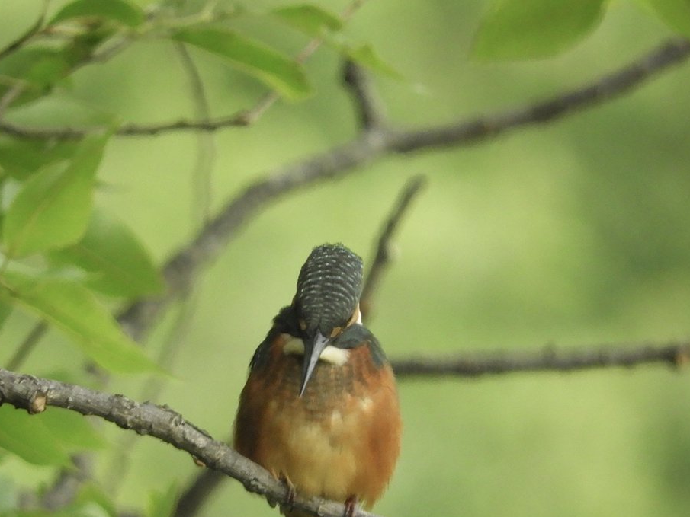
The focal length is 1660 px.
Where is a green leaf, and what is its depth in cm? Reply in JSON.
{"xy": [81, 321], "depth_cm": 57.8}
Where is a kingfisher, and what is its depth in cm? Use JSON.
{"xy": [321, 402], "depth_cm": 66.8}
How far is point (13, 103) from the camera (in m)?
0.662
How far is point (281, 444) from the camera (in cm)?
66.1
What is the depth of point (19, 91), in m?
0.660
